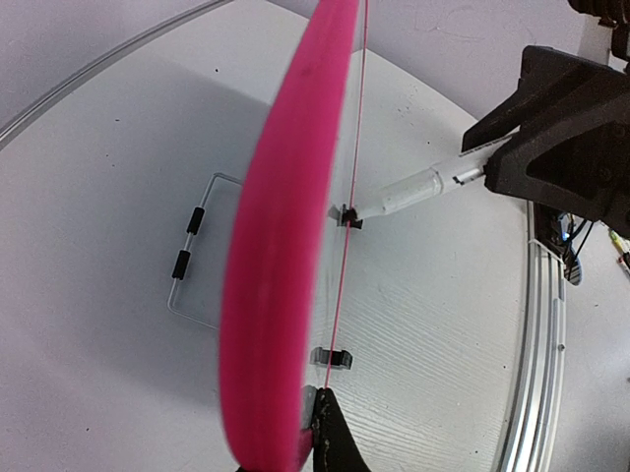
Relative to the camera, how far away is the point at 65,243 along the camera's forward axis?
0.267 meters

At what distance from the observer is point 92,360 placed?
0.755ft

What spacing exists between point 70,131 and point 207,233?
0.224 meters

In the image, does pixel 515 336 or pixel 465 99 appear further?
pixel 465 99

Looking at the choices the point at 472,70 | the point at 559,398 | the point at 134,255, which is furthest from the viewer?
the point at 472,70

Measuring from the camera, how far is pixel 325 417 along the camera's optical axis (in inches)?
2.91

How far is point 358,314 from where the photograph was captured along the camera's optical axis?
12.95 inches

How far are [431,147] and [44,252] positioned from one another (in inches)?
21.33

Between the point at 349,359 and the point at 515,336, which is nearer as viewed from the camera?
the point at 349,359

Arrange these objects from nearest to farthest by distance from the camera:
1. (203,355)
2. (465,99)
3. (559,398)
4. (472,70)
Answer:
(203,355), (559,398), (472,70), (465,99)

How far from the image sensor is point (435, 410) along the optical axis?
0.982 feet

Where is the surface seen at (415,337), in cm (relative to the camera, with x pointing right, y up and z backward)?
(11.7, -11.5, -33.5)

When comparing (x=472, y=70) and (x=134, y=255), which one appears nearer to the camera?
(x=134, y=255)

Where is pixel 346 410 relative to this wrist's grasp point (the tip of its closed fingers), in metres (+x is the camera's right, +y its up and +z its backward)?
(0.036, -0.114, -0.183)

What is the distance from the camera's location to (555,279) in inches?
17.61

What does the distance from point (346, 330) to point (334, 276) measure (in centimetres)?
5.7

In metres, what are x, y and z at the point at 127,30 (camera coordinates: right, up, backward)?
(-0.298, 0.332, -0.435)

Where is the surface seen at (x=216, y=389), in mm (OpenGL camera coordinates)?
(-76, -135, -254)

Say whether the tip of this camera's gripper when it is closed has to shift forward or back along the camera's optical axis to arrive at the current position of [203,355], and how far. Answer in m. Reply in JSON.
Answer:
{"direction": "forward", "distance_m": 0.171}

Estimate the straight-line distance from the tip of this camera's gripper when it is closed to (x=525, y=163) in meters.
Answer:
0.105

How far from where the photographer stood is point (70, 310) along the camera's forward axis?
242mm

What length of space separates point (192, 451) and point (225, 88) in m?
0.434

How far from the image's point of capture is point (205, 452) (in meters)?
0.225

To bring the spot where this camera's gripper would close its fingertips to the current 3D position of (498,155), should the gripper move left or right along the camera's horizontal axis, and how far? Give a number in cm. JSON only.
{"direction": "right", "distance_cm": 6.2}

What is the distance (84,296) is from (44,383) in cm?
8.8

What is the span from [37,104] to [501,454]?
29.17 inches

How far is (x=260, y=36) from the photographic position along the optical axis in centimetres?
52.4
